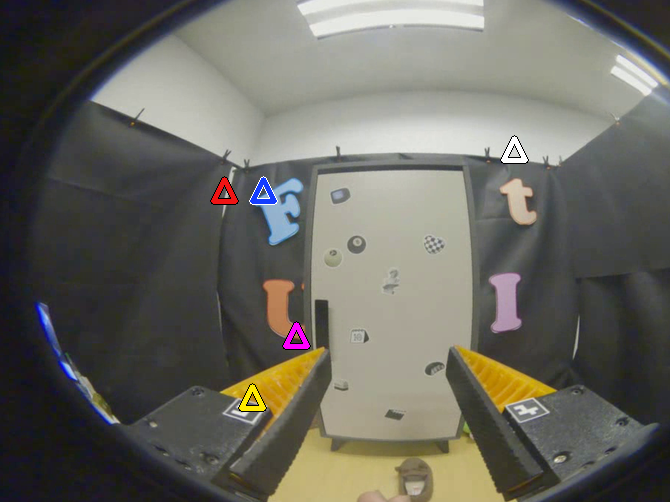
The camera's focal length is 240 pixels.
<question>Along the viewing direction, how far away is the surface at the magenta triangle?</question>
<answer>Roughly 1.07 metres.</answer>
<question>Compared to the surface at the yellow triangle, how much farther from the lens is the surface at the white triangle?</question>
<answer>Roughly 1.06 metres.</answer>
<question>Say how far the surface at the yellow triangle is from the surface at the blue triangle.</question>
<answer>Roughly 1.42 metres.</answer>
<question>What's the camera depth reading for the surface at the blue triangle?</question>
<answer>Roughly 1.35 metres.</answer>
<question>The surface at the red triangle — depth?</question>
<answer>Roughly 1.30 metres.</answer>
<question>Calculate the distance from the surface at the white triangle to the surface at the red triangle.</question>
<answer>Roughly 1.92 metres.</answer>
